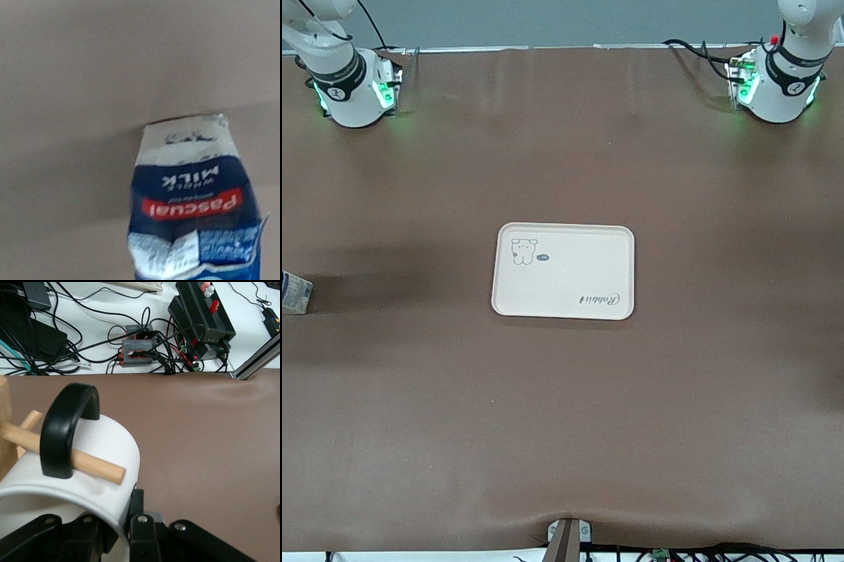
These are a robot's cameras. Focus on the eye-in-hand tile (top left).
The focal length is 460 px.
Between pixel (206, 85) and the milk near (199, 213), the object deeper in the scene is pixel (206, 85).
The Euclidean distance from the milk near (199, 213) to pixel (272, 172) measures 20 centimetres.
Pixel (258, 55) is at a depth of 38 centimetres.
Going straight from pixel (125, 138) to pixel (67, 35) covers 10 centimetres.
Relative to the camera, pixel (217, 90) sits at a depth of 40 centimetres.
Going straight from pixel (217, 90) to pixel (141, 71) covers 7 centimetres.
